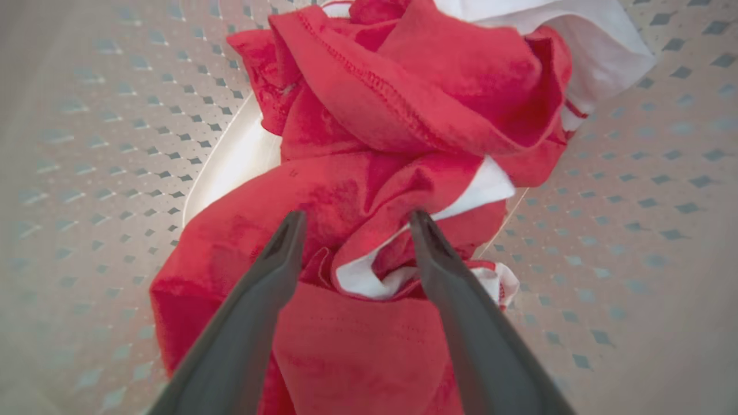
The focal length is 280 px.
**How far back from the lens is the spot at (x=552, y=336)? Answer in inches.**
5.2 inches

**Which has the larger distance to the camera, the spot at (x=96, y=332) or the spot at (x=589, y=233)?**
The spot at (x=589, y=233)

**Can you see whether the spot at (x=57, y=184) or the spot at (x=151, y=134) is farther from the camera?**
The spot at (x=151, y=134)

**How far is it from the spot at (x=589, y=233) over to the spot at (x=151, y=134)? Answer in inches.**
8.8 inches

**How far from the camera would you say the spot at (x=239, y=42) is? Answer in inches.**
5.5 inches

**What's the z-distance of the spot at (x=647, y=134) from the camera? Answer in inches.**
5.1 inches

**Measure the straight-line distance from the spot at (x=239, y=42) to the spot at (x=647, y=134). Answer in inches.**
8.0 inches

